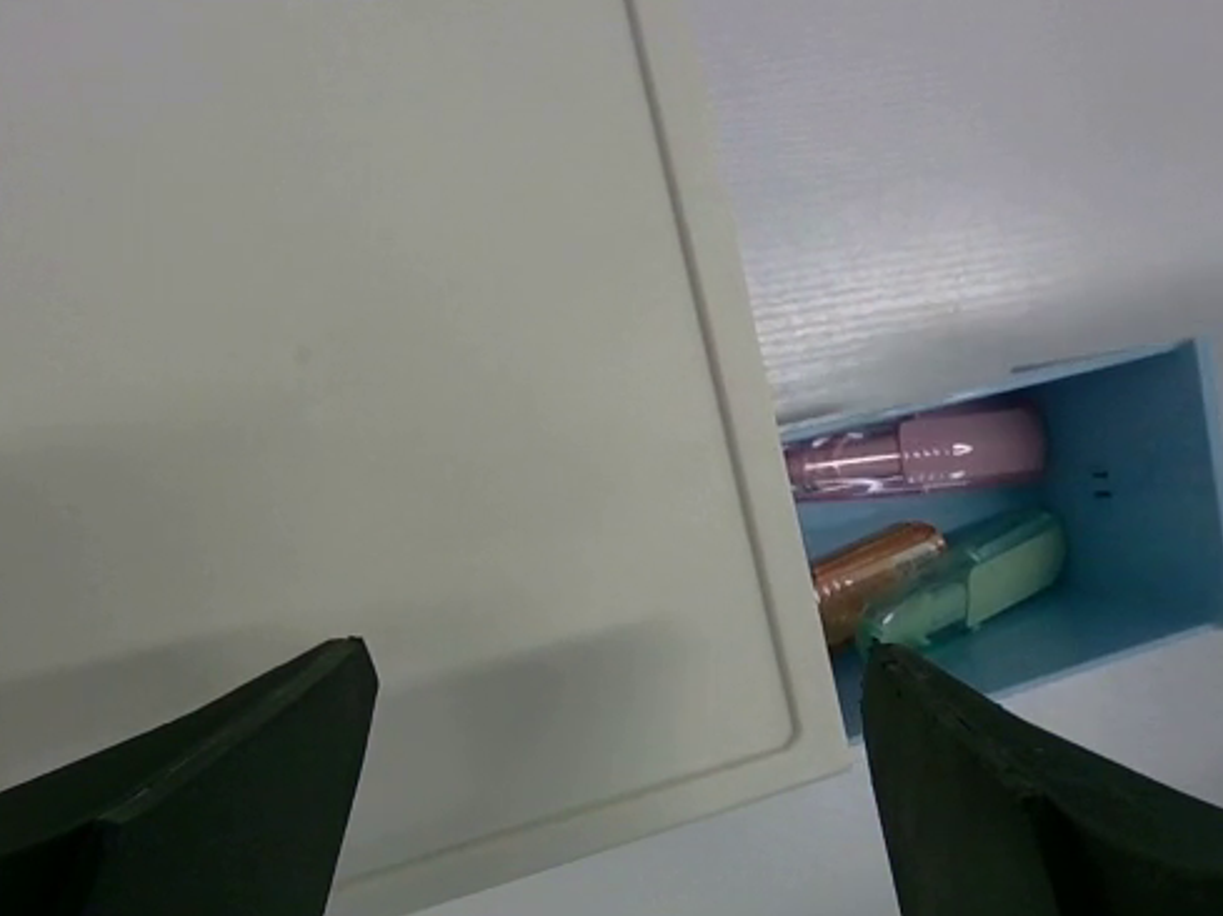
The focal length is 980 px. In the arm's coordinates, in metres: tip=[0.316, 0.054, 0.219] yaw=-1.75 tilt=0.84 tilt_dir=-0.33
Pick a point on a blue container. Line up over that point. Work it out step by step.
Blue container: at (1134, 481)
Going straight down, the gripper lands at: (576, 622)
Error right in the image ≈ 0.154 m
Error up in the image ≈ 0.029 m
Image right, in the arm's axes = (cos(yaw), sin(yaw)) = (cos(-1.75), sin(-1.75)) = (-0.178, -0.984)
Image up, in the arm's axes = (-sin(yaw), cos(yaw)) = (0.984, -0.178)
Move = error right × image right + error up × image up = 0.154 × (-0.178, -0.984) + 0.029 × (0.984, -0.178) = (0.001, -0.157) m
New position = tip + move = (0.316, 0.054) + (0.001, -0.157) = (0.317, -0.103) m
Length of the move = √(0.001² + (-0.157)²) = 0.157 m
Already lined up (within 0.02 m)? 0.157 ≥ 0.02, so no
